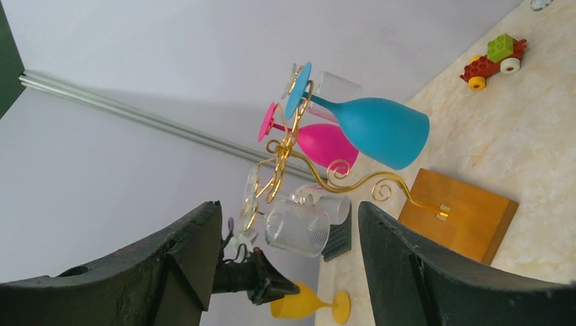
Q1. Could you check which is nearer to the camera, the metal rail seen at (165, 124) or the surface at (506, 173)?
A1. The surface at (506, 173)

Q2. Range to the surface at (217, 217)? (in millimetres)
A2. Roughly 139 millimetres

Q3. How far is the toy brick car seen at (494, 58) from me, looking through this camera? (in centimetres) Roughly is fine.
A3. Roughly 53 centimetres

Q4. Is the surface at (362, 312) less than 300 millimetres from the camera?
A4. No

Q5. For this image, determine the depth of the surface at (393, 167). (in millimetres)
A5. Roughly 424 millimetres

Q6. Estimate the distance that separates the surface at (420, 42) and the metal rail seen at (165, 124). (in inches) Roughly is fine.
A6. Roughly 29 inches

